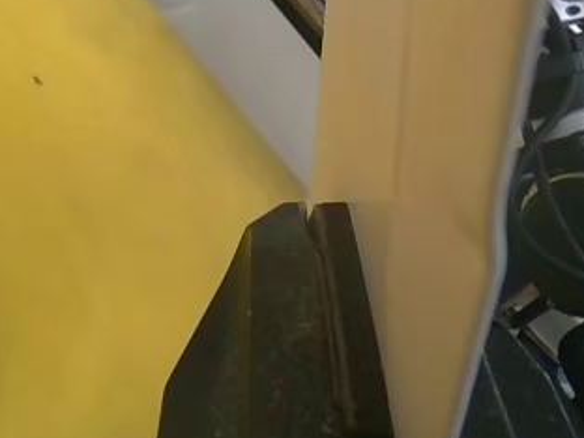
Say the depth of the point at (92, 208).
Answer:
26.9 cm
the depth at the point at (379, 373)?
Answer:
6.4 cm
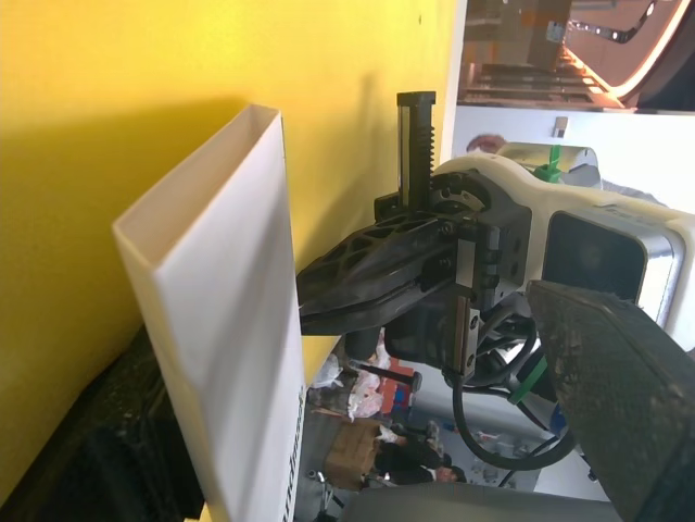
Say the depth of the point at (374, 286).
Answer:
13.3 cm
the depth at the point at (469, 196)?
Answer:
18.0 cm
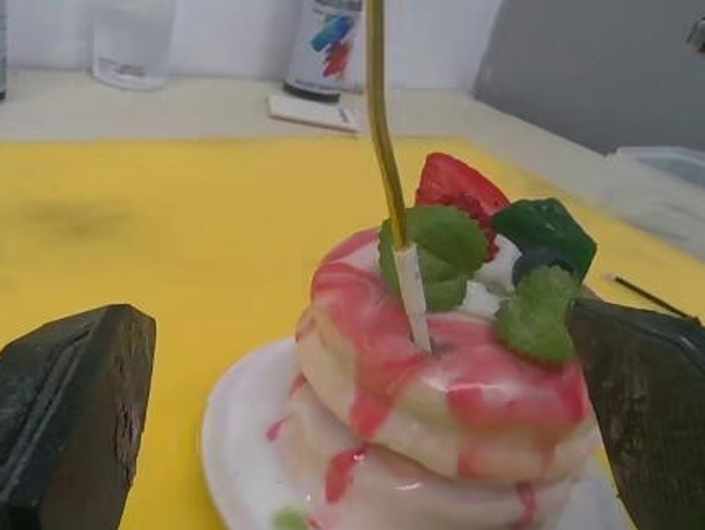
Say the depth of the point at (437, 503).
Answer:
14.8 cm
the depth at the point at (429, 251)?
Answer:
14.7 cm
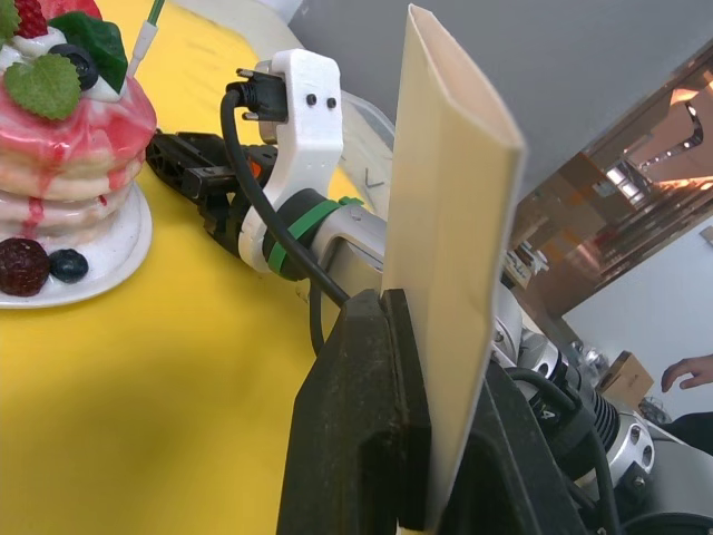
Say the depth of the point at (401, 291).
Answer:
8.1 cm
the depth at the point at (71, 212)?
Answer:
16.7 cm
